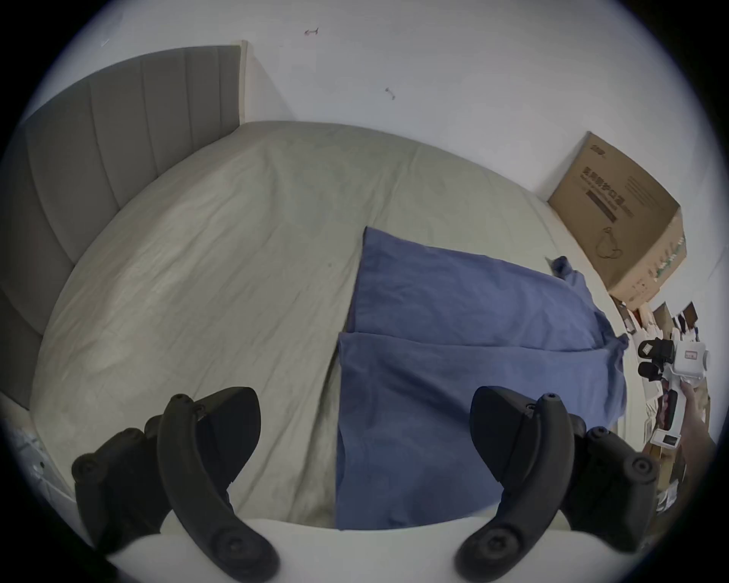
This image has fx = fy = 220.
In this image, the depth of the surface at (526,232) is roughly 43 centimetres.
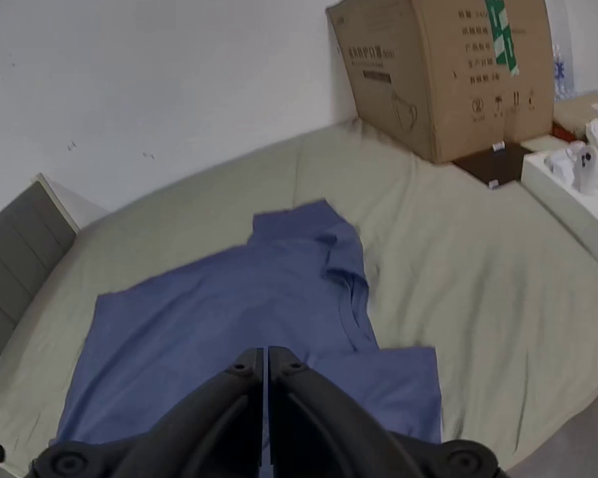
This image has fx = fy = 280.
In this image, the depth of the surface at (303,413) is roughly 7 centimetres.
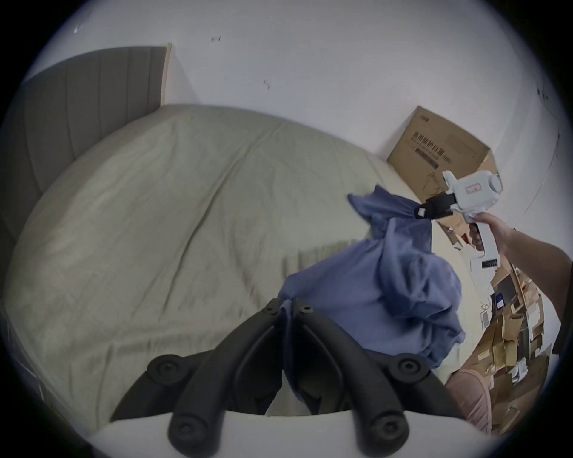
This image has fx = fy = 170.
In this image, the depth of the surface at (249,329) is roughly 7 centimetres.
